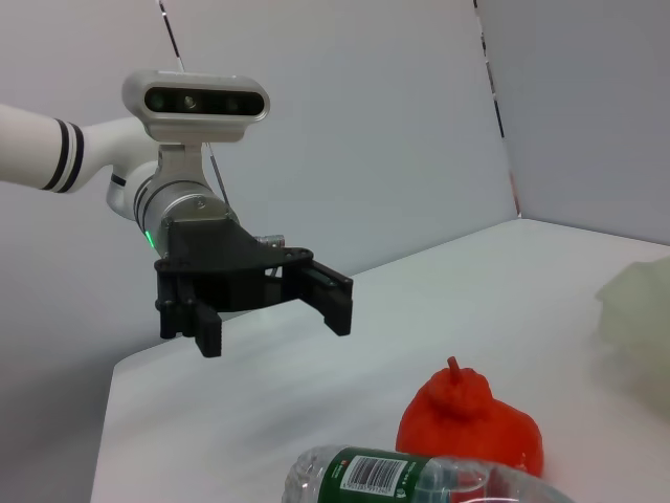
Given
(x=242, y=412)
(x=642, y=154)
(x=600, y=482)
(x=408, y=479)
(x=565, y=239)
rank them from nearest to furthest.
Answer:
(x=408, y=479) < (x=600, y=482) < (x=242, y=412) < (x=642, y=154) < (x=565, y=239)

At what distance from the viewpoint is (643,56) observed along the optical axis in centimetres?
62.0

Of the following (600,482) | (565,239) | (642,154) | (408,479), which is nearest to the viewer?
(408,479)

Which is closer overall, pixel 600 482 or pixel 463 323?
pixel 600 482

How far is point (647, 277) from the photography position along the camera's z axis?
0.478m

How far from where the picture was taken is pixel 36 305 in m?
0.806

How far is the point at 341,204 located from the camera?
0.881 m

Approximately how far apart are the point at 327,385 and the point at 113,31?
1.629 feet

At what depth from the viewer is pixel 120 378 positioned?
0.753 m

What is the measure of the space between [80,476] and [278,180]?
48.4 centimetres

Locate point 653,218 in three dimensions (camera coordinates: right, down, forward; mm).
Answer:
(333, -37, 685)

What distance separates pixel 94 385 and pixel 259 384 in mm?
334

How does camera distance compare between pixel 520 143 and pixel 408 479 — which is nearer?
pixel 408 479

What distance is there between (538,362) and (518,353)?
2.6 centimetres

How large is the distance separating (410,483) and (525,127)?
657 millimetres

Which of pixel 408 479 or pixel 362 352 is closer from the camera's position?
pixel 408 479

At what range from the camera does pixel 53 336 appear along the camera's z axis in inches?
32.29

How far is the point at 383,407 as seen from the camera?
1.678ft

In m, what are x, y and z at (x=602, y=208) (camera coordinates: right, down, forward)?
(0.310, -0.054, 0.762)

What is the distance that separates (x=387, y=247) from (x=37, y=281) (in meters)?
0.463

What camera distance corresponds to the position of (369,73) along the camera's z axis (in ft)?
2.784

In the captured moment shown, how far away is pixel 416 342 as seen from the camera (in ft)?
2.031

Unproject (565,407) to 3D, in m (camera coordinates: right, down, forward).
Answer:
(0.155, 0.107, 0.442)
